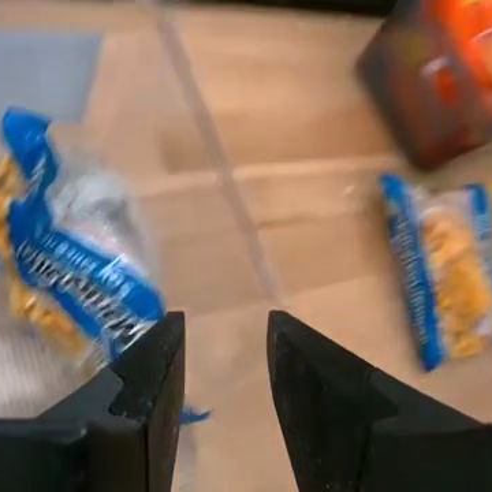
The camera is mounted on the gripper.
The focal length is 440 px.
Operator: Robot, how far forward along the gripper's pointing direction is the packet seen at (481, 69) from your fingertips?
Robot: 9.2 inches
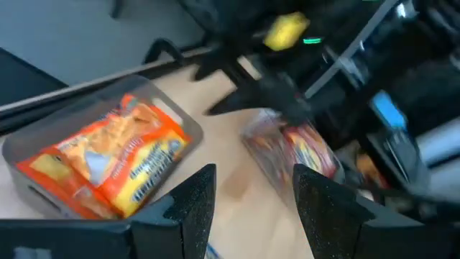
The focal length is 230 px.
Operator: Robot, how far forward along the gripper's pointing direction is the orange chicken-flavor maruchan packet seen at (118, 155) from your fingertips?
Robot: 5.3 inches
